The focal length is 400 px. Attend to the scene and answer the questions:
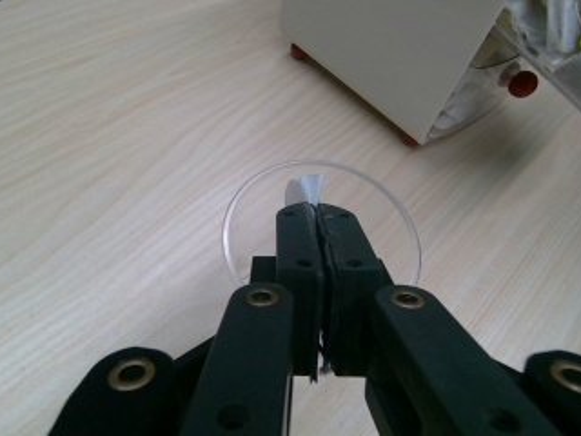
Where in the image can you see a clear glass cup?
(376, 218)

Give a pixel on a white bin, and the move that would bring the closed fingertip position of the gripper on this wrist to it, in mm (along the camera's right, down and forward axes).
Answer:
[385, 55], offset (57, -116, 150)

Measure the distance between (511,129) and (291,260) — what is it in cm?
31.4

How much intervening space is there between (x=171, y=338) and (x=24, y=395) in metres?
0.071

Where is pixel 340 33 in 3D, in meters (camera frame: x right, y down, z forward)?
(0.035, -0.132, 0.282)

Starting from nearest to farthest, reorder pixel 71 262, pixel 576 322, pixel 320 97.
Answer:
pixel 71 262
pixel 576 322
pixel 320 97

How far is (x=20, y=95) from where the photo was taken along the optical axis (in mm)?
282

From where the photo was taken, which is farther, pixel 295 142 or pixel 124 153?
pixel 295 142

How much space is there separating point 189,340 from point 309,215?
0.393 feet

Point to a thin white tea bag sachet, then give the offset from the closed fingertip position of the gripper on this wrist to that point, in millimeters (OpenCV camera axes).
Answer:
[304, 188], offset (-2, -19, 32)

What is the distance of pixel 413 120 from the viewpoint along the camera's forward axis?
27.5cm

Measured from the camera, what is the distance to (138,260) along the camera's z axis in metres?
0.225

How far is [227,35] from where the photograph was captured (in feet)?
1.150

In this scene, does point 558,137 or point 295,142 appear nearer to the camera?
point 295,142

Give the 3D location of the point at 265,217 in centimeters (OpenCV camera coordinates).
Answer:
(-1.6, -0.1, 25.2)

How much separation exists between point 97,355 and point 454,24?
258 mm

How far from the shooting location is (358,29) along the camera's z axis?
26.8cm

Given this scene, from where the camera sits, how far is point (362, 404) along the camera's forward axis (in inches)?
7.84

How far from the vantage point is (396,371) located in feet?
0.217

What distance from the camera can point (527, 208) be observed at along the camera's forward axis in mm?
285
